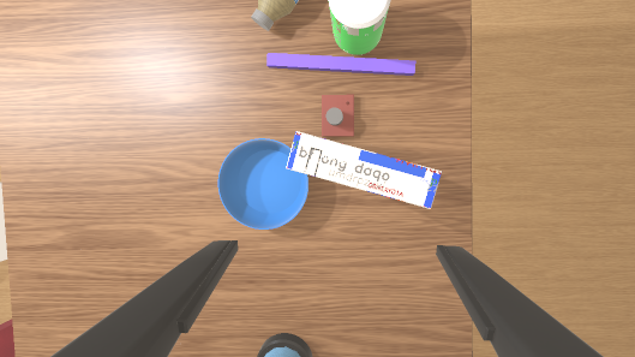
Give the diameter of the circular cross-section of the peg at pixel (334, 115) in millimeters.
approximately 24 millimeters
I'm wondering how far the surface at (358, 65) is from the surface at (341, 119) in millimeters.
approximately 88 millimeters
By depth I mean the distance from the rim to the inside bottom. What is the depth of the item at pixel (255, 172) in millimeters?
approximately 36 millimeters
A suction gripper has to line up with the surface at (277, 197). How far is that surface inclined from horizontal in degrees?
approximately 0°
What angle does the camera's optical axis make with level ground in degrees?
approximately 82°
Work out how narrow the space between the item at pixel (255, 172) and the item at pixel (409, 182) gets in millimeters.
approximately 7 millimeters
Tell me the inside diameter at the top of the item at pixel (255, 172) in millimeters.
approximately 130 millimeters
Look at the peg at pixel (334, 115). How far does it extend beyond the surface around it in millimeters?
approximately 24 millimeters
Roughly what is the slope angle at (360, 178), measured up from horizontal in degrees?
approximately 0°
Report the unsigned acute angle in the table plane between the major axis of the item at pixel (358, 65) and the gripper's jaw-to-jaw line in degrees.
approximately 3°
